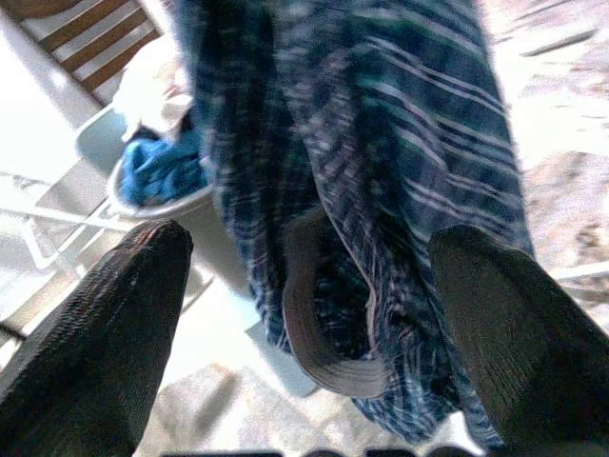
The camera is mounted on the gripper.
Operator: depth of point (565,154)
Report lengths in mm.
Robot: ~977 mm
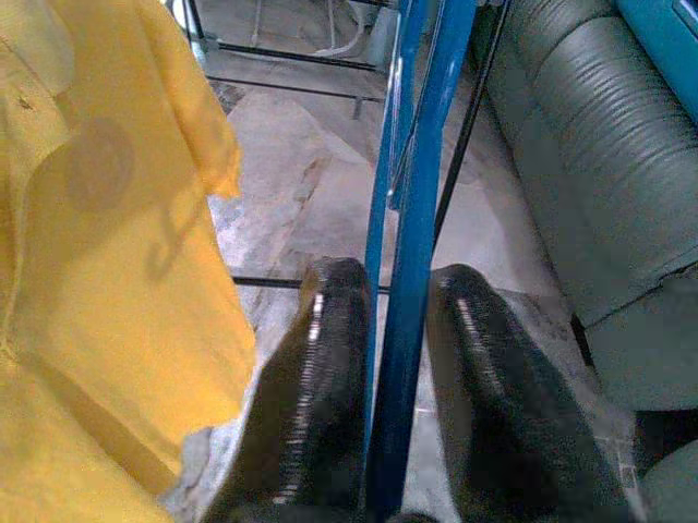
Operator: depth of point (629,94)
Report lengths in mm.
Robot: ~790 mm
